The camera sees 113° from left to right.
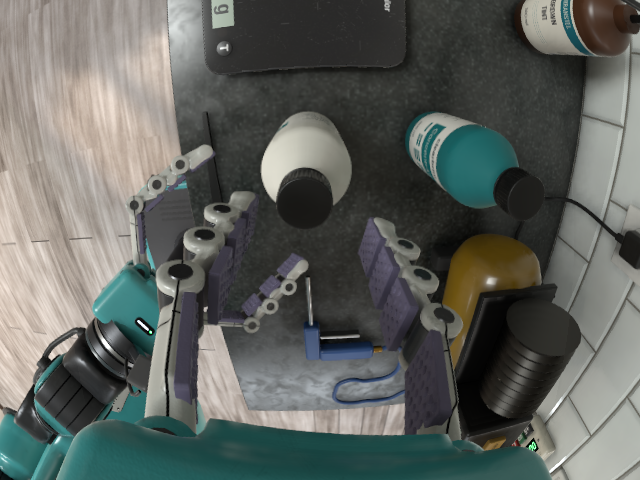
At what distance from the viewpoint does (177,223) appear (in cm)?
110.7

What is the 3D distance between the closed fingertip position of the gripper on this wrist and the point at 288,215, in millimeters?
47

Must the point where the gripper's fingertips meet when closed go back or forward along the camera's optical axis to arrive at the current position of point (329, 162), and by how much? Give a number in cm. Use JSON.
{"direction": "forward", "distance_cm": 6.9}

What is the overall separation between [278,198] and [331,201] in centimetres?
3.1

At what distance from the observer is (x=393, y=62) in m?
0.308

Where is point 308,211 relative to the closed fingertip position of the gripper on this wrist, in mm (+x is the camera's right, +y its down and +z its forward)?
(-3, -17, 41)

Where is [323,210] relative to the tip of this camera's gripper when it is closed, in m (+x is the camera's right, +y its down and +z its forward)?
(0.006, -0.018, 0.041)

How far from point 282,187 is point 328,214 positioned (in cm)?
3.2

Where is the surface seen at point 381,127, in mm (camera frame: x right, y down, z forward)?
(72, -132, 360)

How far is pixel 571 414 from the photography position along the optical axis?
35.1 cm

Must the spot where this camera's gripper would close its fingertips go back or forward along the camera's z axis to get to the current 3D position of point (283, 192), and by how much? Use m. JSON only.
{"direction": "forward", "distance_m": 0.035}

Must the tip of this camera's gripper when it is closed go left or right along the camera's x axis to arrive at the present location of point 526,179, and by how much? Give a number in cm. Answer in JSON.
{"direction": "right", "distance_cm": 14.1}

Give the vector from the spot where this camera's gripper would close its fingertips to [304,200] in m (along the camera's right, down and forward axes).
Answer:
(-0.005, -0.024, 0.037)

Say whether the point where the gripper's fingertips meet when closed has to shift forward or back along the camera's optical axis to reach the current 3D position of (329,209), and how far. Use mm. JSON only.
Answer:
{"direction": "forward", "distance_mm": 41}

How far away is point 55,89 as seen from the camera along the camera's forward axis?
1.021 meters

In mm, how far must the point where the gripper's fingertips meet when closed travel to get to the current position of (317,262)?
296

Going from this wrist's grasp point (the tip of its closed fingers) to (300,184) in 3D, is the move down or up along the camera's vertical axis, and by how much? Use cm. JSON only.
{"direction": "up", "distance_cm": 3.2}

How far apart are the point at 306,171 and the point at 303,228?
0.034m

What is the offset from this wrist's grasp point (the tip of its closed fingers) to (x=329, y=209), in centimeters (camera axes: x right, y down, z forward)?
(1.0, -1.9, 4.1)

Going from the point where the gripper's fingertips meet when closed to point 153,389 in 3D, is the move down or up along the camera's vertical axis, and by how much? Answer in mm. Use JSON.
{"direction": "down", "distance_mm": 33}
